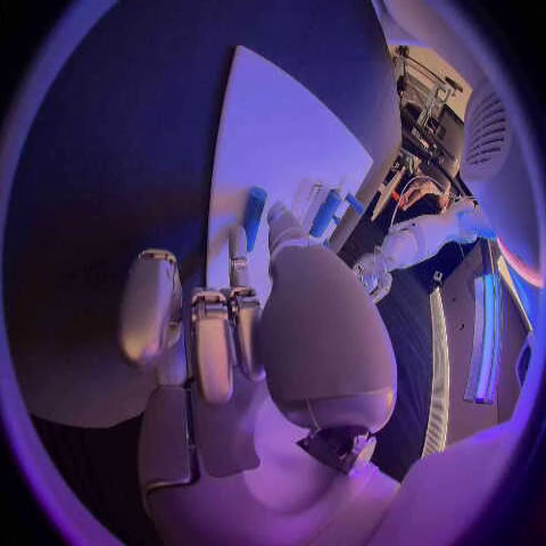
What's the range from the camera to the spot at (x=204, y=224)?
0.115 m
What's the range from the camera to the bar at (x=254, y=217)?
0.122 m
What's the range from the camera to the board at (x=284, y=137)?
0.107 m
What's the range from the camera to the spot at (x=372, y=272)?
0.415 m
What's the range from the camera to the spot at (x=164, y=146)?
0.061 m
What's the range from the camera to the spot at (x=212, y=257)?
0.139 m
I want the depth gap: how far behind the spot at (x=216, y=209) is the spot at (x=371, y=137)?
0.099 m
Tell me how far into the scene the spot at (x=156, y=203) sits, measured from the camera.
0.078 m
